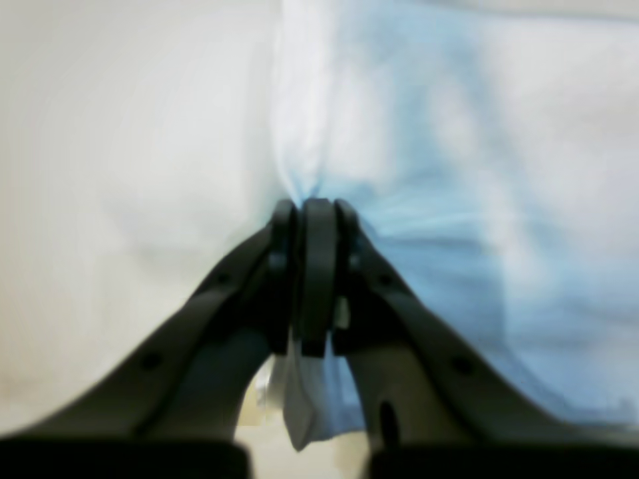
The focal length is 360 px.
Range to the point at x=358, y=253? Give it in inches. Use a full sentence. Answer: Looking through the camera, the point at x=358, y=253 is about 3.7 inches away.
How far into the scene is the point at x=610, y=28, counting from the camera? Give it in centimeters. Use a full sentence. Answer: The point at x=610, y=28 has a depth from the camera of 12.9 centimeters.
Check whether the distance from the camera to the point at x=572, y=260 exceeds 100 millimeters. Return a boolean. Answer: true
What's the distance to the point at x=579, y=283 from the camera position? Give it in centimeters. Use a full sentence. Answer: The camera sees the point at x=579, y=283 at a depth of 15.0 centimeters.
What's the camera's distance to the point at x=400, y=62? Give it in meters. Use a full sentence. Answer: Relative to the camera, the point at x=400, y=62 sits at a depth of 0.136 meters.
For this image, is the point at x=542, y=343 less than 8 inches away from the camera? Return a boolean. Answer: true
